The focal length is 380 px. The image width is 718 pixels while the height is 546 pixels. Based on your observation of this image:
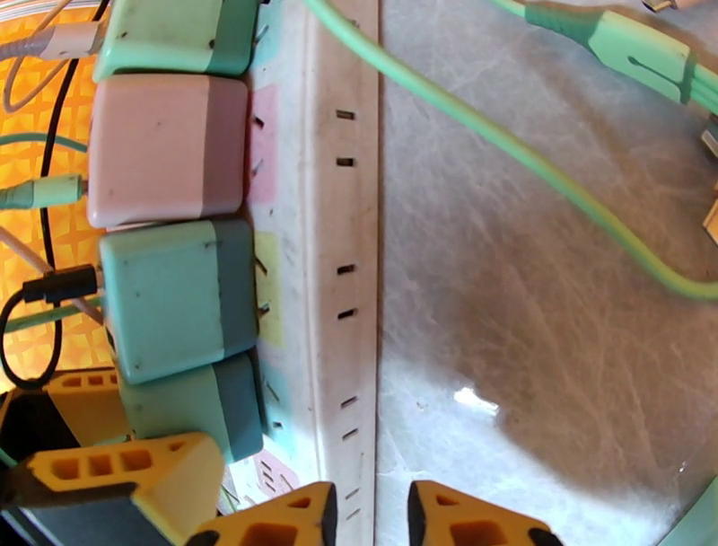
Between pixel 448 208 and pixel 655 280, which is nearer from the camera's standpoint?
pixel 655 280

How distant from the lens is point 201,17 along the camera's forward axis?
70 millimetres

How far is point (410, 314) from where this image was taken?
114 mm

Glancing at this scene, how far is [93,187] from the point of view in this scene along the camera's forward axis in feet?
0.218

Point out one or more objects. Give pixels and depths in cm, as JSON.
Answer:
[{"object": "bench", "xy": [538, 315], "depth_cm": 8.7}, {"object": "end teal plug", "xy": [188, 405], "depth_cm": 10.0}, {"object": "power strip", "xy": [341, 225], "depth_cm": 10.0}]

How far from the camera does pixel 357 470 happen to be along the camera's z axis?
13.1cm

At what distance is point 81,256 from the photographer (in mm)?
464

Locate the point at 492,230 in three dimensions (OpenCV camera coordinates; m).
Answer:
(0.030, -0.016, 0.090)

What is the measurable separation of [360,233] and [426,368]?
4.5 centimetres

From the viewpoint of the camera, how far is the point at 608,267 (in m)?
0.072

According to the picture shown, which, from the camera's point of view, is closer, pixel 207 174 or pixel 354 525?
pixel 207 174

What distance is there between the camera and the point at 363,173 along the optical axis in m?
0.102

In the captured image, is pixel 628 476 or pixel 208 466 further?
pixel 208 466

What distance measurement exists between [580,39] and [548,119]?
0.075 ft

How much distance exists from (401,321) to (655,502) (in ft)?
0.326

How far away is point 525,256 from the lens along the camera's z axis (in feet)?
0.282

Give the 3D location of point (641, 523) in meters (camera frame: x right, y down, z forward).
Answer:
(0.079, 0.067, 0.070)

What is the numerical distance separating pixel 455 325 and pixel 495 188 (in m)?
0.039
